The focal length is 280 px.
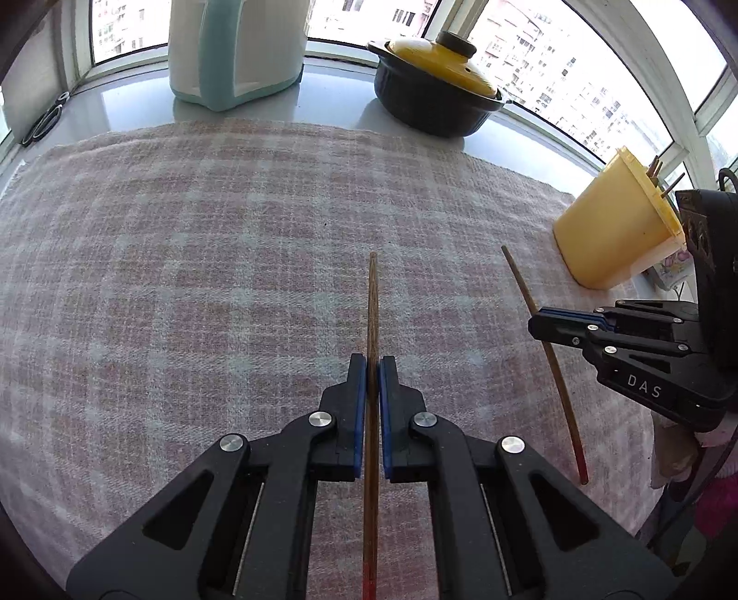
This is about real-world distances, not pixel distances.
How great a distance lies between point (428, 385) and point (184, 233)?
0.18 meters

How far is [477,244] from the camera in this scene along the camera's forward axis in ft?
0.74

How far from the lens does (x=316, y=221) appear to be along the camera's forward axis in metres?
0.19

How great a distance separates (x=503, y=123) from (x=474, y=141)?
17.7 cm

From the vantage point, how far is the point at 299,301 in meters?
0.16

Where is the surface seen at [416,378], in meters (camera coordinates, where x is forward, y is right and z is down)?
(0.160, 0.027, 0.051)

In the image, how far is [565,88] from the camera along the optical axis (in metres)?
1.34

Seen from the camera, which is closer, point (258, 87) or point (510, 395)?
point (510, 395)

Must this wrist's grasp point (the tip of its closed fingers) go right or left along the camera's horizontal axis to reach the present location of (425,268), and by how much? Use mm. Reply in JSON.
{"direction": "right", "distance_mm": 39}

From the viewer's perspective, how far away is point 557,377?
0.595 feet

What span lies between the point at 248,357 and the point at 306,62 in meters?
0.43

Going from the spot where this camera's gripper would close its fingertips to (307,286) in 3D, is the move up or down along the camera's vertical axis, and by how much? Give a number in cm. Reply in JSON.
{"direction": "up", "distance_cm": 3.8}

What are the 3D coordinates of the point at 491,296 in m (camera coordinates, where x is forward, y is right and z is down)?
(0.205, 0.093, 0.004)

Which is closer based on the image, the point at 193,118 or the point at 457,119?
the point at 193,118

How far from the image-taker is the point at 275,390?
0.14 meters

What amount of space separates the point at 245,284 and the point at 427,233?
13.7 centimetres

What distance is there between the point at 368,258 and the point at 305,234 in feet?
0.15

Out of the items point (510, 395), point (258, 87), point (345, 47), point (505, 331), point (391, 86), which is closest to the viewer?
point (510, 395)

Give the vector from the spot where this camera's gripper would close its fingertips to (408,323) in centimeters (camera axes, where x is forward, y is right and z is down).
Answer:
(4.4, 2.4, -1.5)

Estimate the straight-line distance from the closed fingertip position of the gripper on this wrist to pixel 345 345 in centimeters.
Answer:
3.0

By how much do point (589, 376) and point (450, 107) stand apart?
308mm

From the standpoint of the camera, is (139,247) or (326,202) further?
(326,202)

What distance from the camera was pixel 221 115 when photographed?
215 millimetres

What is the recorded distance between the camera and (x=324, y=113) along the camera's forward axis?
0.26m

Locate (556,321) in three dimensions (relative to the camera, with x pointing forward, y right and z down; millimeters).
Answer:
(153, 119, 20)

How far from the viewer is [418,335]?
173mm

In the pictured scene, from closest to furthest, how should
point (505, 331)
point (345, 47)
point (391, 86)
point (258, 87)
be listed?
point (505, 331)
point (258, 87)
point (391, 86)
point (345, 47)
